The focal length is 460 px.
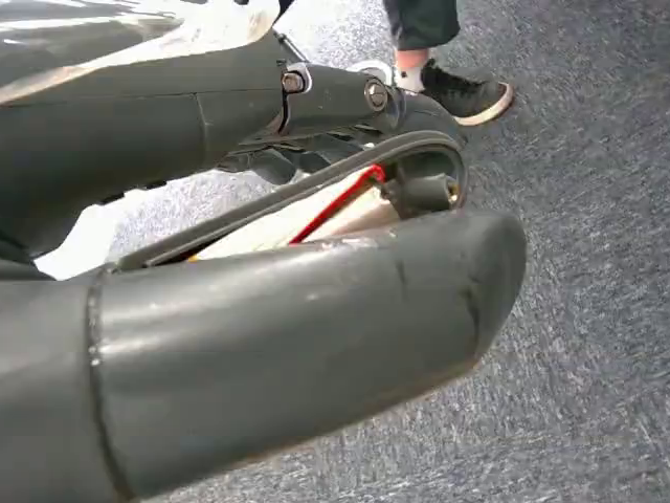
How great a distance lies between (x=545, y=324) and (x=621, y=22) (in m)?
0.69

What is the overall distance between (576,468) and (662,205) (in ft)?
1.36

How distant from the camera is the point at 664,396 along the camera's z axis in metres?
0.54

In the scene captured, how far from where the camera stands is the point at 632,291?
0.64 m

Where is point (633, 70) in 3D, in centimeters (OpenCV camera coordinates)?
(56.5, -34.2, 84.9)

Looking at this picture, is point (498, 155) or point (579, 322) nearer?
point (579, 322)

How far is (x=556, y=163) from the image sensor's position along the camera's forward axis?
2.750 ft

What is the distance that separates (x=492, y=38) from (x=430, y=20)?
1.126ft

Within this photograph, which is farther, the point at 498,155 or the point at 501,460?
the point at 498,155

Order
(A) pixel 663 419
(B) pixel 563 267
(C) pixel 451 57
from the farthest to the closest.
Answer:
1. (C) pixel 451 57
2. (B) pixel 563 267
3. (A) pixel 663 419

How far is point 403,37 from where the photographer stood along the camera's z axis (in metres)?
0.92

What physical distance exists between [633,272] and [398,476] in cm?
45.9

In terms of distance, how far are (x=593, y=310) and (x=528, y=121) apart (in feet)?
1.48

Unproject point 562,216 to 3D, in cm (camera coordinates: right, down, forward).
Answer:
(39.0, -6.0, 77.3)

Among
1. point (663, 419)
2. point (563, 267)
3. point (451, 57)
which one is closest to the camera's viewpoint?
point (663, 419)

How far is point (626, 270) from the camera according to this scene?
65.9cm

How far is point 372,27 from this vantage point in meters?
1.56

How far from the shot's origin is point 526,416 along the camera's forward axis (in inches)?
24.33

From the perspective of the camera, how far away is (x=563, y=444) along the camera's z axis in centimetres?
57.0

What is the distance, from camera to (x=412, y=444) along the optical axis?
2.292 ft

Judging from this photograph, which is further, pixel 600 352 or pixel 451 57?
pixel 451 57

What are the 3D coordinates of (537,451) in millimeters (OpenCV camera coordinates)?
(263, 259, 584)

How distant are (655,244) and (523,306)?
20.5 centimetres
